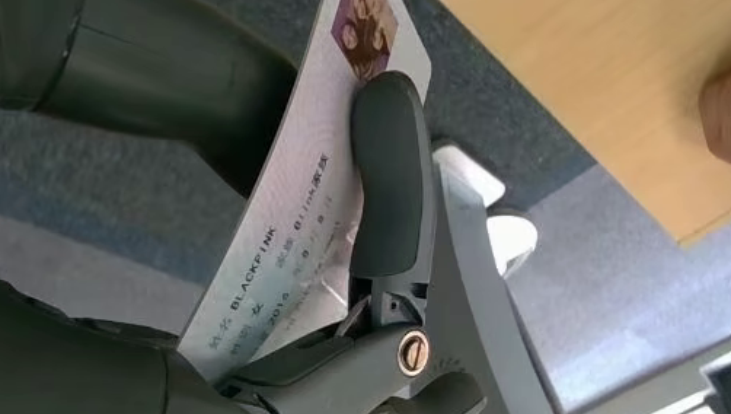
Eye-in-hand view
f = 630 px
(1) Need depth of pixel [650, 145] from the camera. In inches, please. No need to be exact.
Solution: 16 inches
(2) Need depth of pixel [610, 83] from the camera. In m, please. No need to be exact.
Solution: 0.36 meters
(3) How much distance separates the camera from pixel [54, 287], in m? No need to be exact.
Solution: 1.50 meters
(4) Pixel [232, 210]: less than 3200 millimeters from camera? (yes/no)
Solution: Yes
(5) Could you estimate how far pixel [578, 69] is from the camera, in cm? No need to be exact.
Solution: 35 centimeters
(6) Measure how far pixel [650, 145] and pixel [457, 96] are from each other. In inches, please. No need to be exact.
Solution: 36 inches
